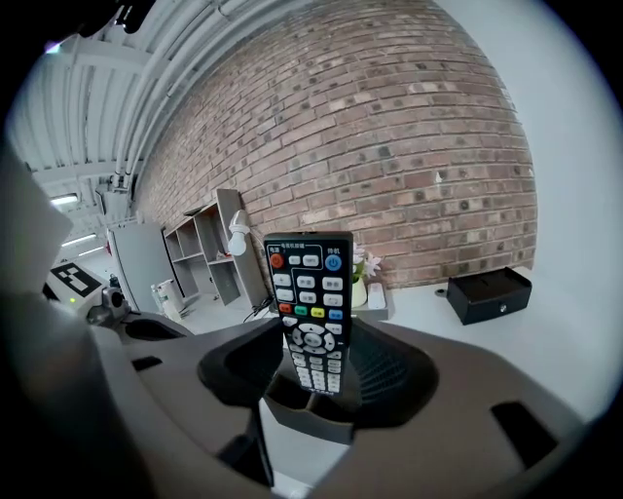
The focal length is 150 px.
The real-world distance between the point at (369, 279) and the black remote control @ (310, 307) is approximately 21.5 inches.
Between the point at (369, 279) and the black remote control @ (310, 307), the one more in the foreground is the black remote control @ (310, 307).
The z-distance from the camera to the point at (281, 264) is 3.3 inches.
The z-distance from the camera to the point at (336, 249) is 2.9 inches.
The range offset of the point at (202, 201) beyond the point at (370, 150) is 14.7 inches.
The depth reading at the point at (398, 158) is 16.7 inches.
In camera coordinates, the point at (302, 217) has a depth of 24.1 inches.
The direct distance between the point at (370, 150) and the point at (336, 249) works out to 21.5 inches.
